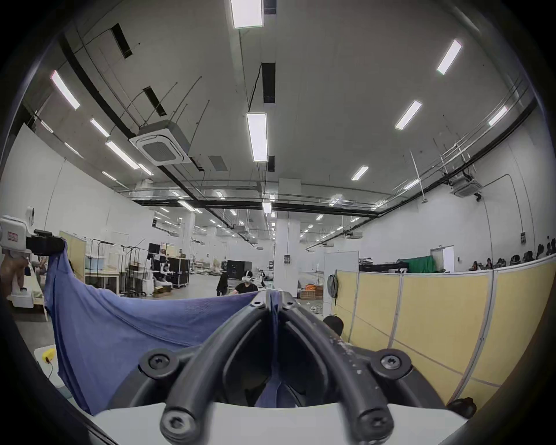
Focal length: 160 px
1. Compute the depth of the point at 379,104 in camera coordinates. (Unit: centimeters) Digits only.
300
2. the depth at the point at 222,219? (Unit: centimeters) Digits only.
761
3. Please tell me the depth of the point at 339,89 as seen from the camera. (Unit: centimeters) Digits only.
288
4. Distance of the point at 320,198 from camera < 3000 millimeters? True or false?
false
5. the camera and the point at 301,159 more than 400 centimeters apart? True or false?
true
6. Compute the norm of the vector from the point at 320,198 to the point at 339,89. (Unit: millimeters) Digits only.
4297
